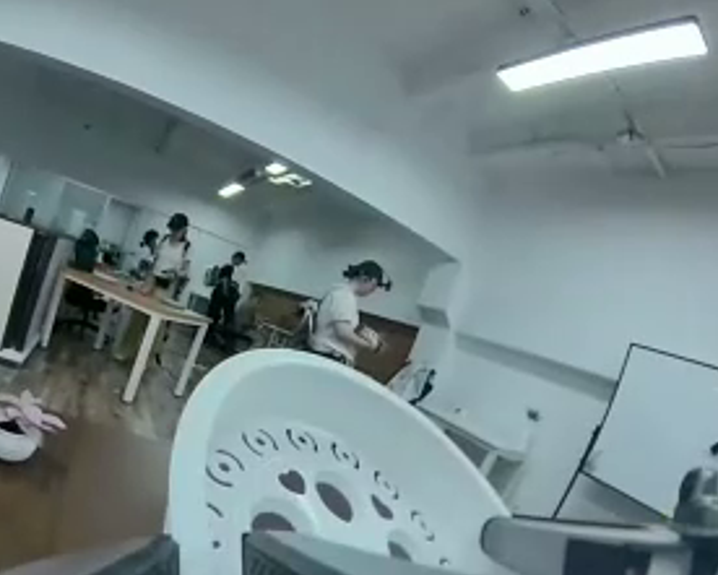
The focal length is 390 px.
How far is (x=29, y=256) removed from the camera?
191.1 centimetres

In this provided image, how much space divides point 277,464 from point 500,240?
4.020m

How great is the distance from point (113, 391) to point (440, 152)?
3493mm

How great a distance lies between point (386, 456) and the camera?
0.231 meters

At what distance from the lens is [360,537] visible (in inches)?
6.97

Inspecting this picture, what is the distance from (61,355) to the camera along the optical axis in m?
2.499

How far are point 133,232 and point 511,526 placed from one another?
5.555 metres

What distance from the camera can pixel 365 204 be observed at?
3.395 m

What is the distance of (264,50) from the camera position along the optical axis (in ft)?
8.994

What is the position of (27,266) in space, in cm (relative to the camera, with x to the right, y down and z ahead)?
(-207.6, -20.4, 191.2)

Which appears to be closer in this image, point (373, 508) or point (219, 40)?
point (373, 508)

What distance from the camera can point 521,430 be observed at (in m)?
3.068

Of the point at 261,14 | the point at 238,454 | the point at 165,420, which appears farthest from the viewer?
the point at 261,14

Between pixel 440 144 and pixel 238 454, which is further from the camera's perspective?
pixel 440 144

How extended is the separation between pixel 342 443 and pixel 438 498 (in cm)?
7.8

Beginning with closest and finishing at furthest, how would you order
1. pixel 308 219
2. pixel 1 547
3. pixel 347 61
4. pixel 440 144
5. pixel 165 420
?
pixel 1 547 < pixel 165 420 < pixel 347 61 < pixel 440 144 < pixel 308 219

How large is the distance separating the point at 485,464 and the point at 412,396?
978 mm

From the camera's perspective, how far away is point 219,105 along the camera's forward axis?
8.487 ft

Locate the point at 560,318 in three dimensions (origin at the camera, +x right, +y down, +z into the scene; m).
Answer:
(1.590, 0.209, 3.188)

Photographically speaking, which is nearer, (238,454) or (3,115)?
(238,454)

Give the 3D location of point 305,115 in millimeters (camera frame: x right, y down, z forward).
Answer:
(-345, -1325, 2973)

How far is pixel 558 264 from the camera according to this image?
132.87 inches

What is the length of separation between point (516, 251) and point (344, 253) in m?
2.490
